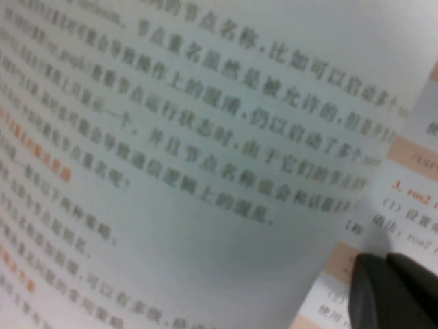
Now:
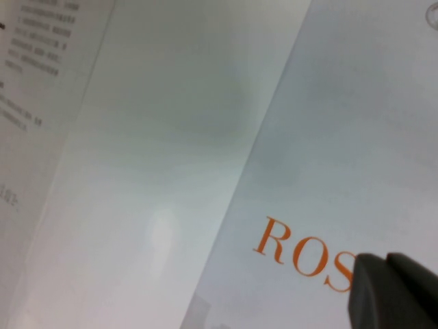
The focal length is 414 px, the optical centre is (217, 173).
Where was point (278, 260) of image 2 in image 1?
out of view
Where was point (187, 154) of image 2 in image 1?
out of view
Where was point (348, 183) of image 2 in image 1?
out of view
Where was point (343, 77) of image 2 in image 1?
out of view
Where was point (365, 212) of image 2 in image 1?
out of view
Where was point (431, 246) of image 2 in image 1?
out of view
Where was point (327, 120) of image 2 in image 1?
out of view
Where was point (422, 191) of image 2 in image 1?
out of view
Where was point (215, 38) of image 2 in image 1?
out of view
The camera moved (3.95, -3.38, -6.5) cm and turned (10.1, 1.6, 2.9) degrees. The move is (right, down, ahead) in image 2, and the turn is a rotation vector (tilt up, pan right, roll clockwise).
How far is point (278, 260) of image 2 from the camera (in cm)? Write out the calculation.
Same point in image 1: out of view, so can't triangulate
Depth ≈ 19.2 cm
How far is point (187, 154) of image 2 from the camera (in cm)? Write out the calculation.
Same point in image 1: out of view, so can't triangulate
Depth ≈ 21.7 cm
